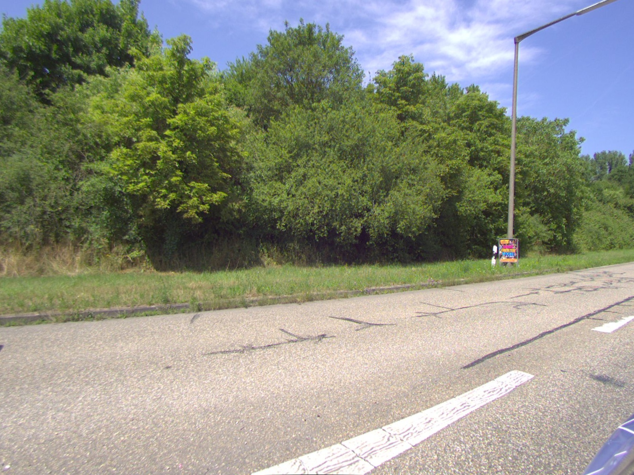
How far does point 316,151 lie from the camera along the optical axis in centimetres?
1636

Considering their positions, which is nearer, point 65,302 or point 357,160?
point 65,302

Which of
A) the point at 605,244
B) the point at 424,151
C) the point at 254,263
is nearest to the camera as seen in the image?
the point at 254,263

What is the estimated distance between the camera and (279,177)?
15.3m

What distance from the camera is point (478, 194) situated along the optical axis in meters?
18.6

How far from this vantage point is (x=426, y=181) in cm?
1562

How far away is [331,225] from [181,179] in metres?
6.68

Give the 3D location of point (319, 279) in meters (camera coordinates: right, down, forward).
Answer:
(0.07, 1.05, 10.21)

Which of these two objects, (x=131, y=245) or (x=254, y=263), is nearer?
(x=131, y=245)

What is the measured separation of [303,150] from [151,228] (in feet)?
22.6

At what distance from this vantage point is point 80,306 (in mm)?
6278

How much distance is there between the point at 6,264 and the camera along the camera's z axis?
11.6 meters

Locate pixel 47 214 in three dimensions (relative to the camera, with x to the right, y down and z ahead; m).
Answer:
(-8.47, -0.71, 12.34)

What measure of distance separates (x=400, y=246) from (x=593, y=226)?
30.7m

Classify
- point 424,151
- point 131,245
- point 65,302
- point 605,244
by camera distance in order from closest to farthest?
1. point 65,302
2. point 131,245
3. point 424,151
4. point 605,244

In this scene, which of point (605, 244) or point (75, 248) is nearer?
point (75, 248)

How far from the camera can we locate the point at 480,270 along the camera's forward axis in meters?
13.2

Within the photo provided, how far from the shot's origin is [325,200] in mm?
14161

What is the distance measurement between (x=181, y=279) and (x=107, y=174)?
15.5 ft

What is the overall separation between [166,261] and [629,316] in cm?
1255

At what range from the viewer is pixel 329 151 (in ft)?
49.9

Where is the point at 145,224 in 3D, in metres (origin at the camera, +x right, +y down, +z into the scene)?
(-5.53, -0.41, 12.64)

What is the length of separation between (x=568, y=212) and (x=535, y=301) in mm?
27421
